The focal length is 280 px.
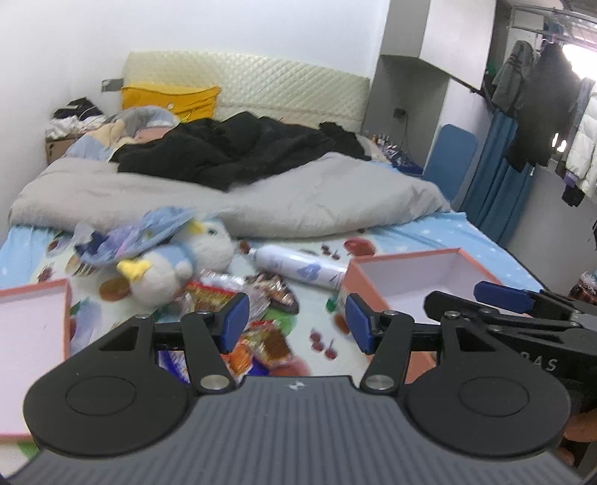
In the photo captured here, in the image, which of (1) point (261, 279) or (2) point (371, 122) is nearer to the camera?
(1) point (261, 279)

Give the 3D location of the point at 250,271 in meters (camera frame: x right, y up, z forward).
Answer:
(-0.102, -0.080, 0.584)

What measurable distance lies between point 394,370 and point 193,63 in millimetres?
1957

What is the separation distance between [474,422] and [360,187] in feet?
2.850

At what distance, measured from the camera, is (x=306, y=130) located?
3.483 feet

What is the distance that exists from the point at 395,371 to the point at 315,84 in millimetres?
2073

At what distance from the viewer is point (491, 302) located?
0.194m

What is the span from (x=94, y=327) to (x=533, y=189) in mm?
2831

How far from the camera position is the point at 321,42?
5.592ft

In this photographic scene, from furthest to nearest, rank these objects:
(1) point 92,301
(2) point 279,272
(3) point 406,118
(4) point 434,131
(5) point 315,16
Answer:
1. (3) point 406,118
2. (4) point 434,131
3. (5) point 315,16
4. (2) point 279,272
5. (1) point 92,301

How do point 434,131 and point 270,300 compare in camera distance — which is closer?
point 270,300

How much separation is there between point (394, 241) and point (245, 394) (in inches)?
31.75

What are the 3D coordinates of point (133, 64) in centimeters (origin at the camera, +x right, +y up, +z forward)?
(-109.7, 112.9, 136.0)

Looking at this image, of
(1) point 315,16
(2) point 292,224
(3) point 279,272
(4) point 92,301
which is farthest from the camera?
(1) point 315,16

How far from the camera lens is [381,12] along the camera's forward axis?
1.640m

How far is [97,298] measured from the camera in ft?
1.358

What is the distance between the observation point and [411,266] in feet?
1.852

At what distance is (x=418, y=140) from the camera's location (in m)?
2.031

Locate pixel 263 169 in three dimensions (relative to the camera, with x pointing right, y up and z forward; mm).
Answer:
(-104, 193, 825)

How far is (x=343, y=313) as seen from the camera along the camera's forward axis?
1.685ft

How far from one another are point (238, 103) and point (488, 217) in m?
2.309

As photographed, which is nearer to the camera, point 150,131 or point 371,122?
point 150,131

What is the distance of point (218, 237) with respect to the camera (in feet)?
1.690
